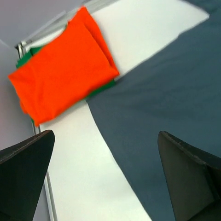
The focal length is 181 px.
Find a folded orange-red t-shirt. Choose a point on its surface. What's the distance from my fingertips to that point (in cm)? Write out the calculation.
Where the fingertips would meet: pixel (105, 133), depth ≈ 14.9 cm
Folded orange-red t-shirt: pixel (64, 69), depth ≈ 43.7 cm
Forward = object depth - fingertip depth = 43.7 - 14.9 = 28.8 cm
Right of the fingertips ≈ -11.1 cm
Down from the fingertips ≈ -12.4 cm
Total distance = √(forward² + right² + down²) = √(28.8² + (-11.1)² + (-12.4)²) = 33.3 cm
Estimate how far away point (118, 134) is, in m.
0.431
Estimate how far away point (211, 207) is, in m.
0.071
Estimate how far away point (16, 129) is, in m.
0.493
